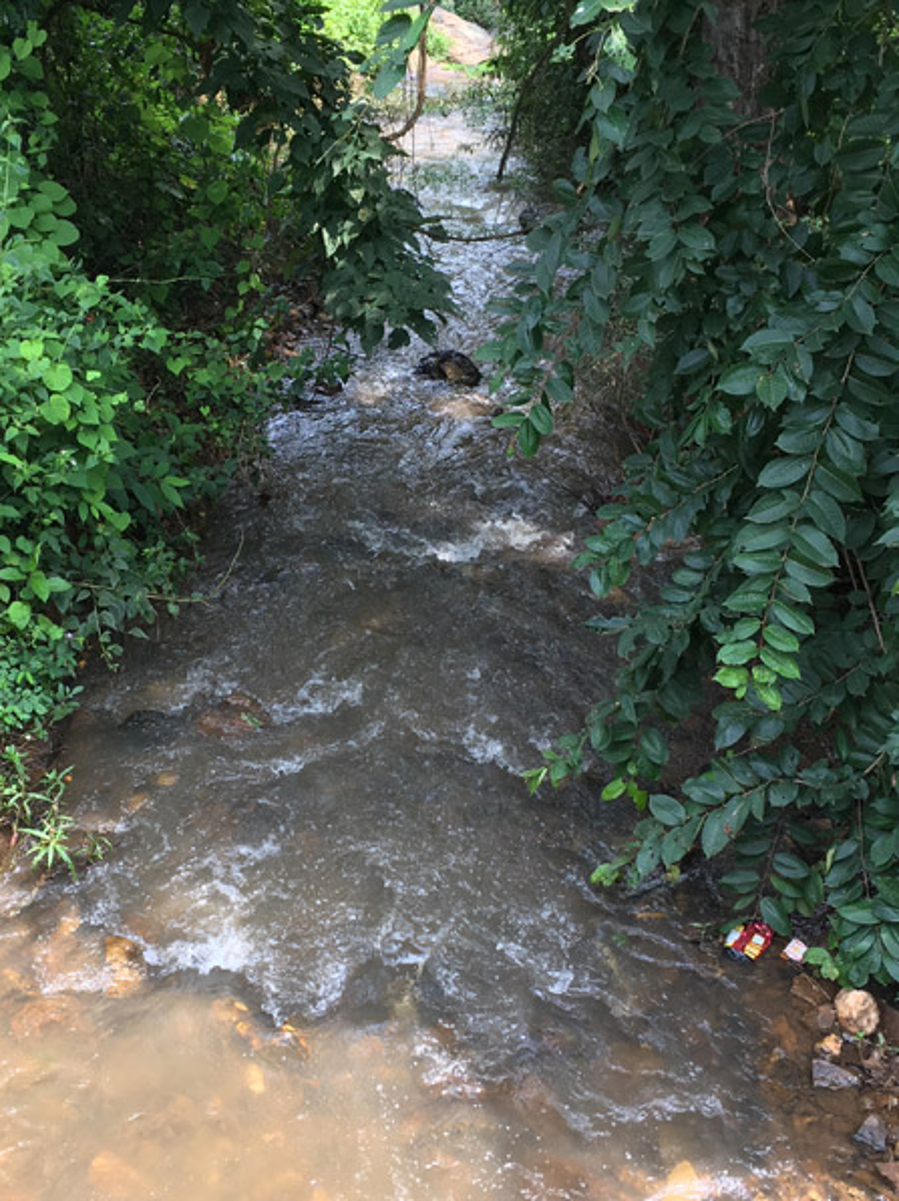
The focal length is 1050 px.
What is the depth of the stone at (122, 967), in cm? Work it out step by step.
Endpoints: (124, 937), (124, 997)
Physical size ≈ 17.8 cm
Size in the image = 997 - 937 = 60 px
Distance = focal length · physical size / size in the image = 1050 · 17.8 / 60 = 311.5 cm
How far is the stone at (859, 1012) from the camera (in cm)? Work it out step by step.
Endpoints: (857, 989), (857, 1036)
Physical size ≈ 12.7 cm
Size in the image = 1036 - 989 = 47 px
Distance = focal length · physical size / size in the image = 1050 · 12.7 / 47 = 283.7 cm
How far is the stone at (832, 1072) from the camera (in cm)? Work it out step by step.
Endpoints: (811, 1073), (860, 1080)
Physical size ≈ 12.6 cm
Size in the image = √((860 - 811)² + (1080 - 1073)²) = 49 px
Distance = focal length · physical size / size in the image = 1050 · 12.6 / 49 = 270.0 cm
